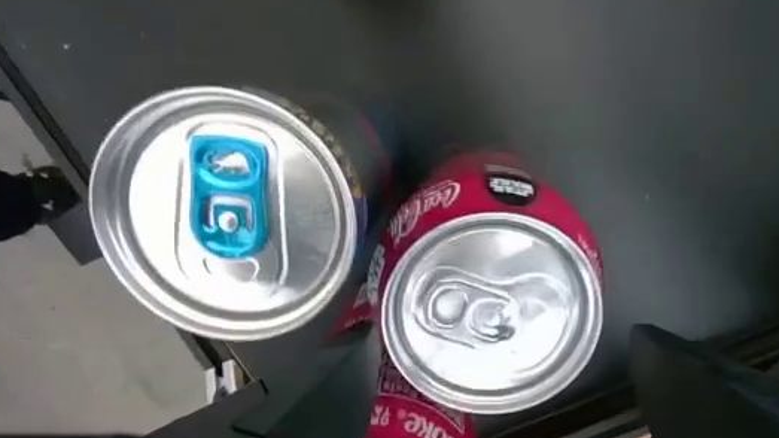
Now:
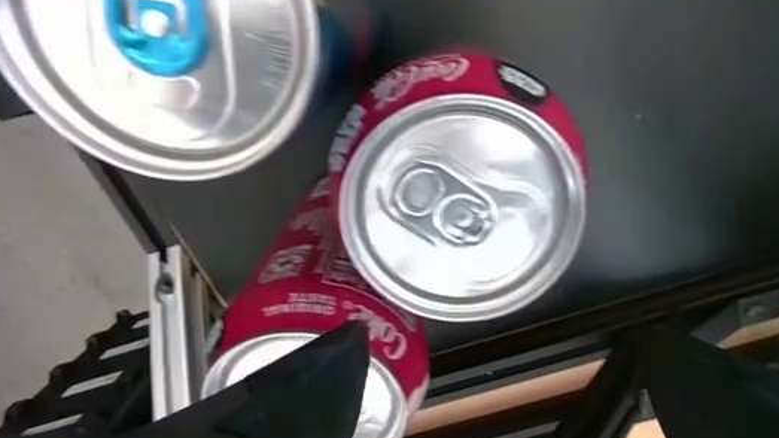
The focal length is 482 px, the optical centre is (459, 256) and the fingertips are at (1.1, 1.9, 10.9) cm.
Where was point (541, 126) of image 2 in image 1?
[537, 224]
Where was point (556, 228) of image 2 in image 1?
[579, 309]
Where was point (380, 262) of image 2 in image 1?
[426, 371]
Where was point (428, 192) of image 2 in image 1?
[454, 304]
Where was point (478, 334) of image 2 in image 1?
[523, 419]
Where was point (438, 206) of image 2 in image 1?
[466, 313]
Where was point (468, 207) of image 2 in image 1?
[493, 308]
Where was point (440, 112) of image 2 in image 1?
[446, 235]
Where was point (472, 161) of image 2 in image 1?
[487, 268]
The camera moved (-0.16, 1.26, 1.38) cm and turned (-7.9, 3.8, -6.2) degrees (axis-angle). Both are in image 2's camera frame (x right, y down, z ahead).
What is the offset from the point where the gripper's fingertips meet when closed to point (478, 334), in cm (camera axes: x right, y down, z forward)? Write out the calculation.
Match in image 1: (523, 419)
Lens distortion: small
Corrected for the turn = (523, 419) rotated by (7.9, -3.8, 6.2) degrees = (475, 351)
Disparity in y = 351 - 334 = 17 px
Pixels from centre = 351 - 256 = 95 px
Depth = (focal length × move down - pixels from centre × move ahead) / disparity = (482 × 1.26 - 95 × 1.38) / 17 = (607.32 - 131.1) / 17 = 476.22 / 17 = 28.0 cm
Right of the camera = (x - centre x) × depth / focal length = (478 - 459) × 28.0 / 482 = 1.1 cm
Down from the camera = (y - centre y) × depth / focal length = (334 - 256) × 28.0 / 482 = 4.5 cm
From the fingertips = (right, down, depth) - fingertips = (1.1, 4.5, 28.0) - (1.1, 1.9, 10.9) = (0.0, 2.6, 17.1) cm
Between the fingers? no
